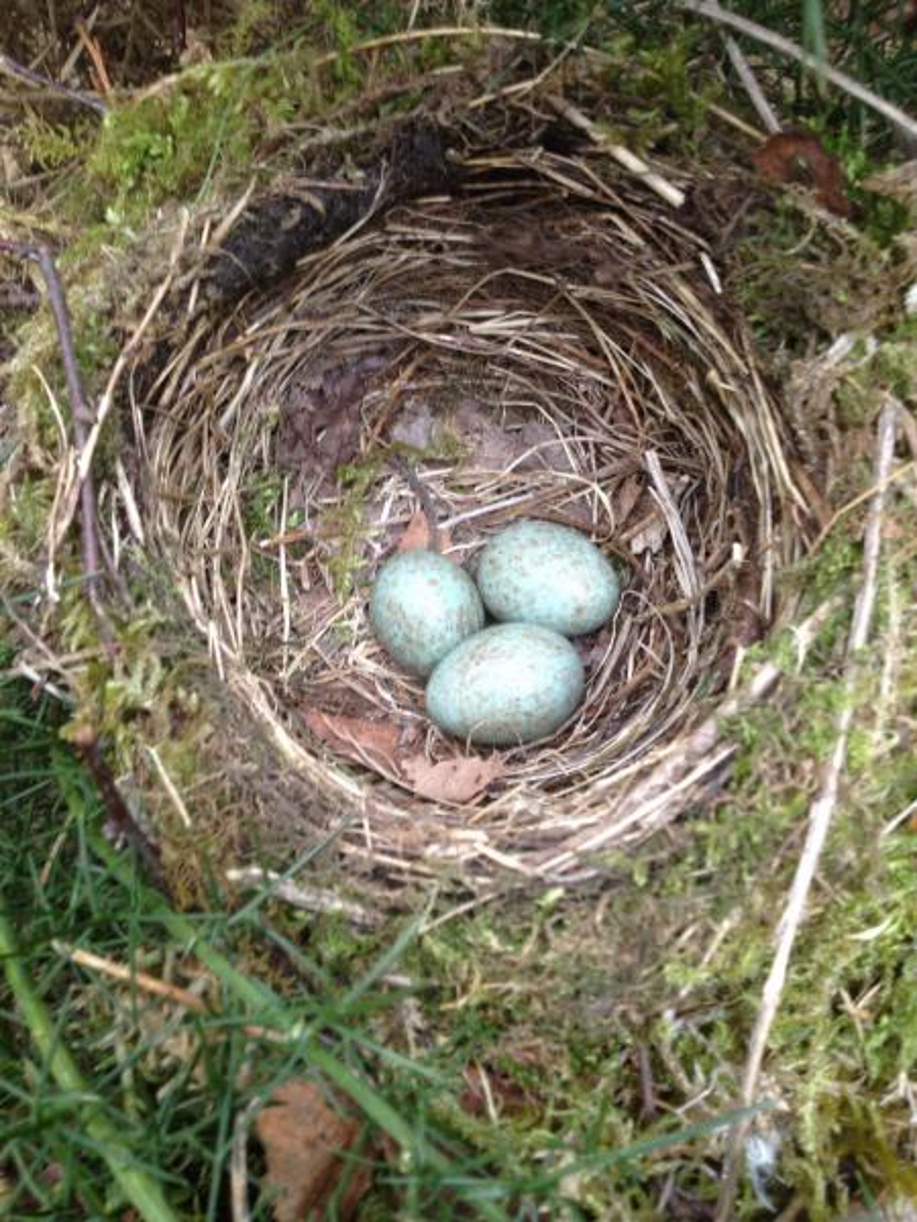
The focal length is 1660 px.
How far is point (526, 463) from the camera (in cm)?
34.8
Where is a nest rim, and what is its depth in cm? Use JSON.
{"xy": [251, 432], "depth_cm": 32.1}
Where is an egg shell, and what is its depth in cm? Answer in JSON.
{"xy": [506, 685], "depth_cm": 30.6}
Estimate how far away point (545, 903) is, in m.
0.26
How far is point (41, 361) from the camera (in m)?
0.28
